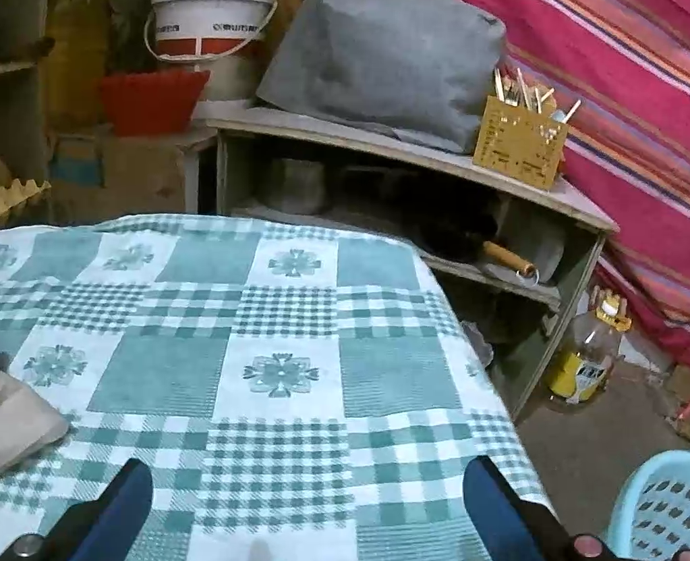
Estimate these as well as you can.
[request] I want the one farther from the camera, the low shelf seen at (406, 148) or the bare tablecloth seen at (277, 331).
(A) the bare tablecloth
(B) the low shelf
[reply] B
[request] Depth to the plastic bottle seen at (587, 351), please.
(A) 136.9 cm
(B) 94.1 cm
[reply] B
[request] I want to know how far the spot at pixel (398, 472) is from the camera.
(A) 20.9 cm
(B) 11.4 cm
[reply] A
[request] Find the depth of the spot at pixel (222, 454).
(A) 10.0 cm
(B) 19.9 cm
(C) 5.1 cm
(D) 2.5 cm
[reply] B
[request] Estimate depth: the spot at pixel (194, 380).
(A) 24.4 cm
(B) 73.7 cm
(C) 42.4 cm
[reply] A
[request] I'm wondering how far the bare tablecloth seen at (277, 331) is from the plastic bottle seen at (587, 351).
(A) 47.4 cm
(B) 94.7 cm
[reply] B
